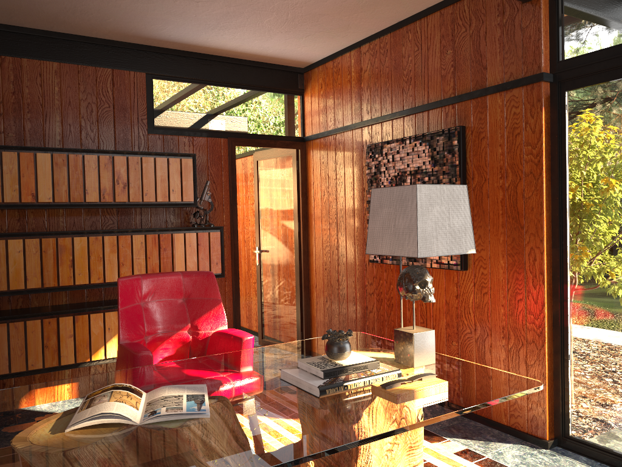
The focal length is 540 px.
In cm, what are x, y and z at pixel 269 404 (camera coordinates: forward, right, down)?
(179, -14, 57)

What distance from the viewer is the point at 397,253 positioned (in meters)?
2.09

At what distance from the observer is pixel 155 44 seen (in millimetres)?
4041

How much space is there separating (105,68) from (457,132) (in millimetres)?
2533

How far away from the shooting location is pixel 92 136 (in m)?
3.87

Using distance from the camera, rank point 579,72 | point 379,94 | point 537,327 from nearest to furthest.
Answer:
1. point 579,72
2. point 537,327
3. point 379,94

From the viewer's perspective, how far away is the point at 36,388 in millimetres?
2031

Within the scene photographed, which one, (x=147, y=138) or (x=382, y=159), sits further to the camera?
(x=147, y=138)

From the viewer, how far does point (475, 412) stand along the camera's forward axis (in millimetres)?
3269

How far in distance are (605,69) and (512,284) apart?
1189 millimetres

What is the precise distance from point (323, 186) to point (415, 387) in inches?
115

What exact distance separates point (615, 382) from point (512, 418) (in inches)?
24.8

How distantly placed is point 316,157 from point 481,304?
2065 mm

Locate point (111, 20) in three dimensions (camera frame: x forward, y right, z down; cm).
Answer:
(355, -131, -140)

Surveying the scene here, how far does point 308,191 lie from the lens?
189 inches

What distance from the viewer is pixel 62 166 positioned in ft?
11.4

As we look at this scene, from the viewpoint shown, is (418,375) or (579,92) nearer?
(418,375)

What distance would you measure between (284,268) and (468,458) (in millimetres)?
2645

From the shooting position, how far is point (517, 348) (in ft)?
9.82

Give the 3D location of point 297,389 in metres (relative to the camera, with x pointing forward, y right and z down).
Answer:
(1.94, -0.05, 0.56)

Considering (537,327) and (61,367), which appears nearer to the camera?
(537,327)

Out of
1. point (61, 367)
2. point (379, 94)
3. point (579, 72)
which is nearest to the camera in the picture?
point (579, 72)

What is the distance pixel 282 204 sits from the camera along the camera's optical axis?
5.02 metres
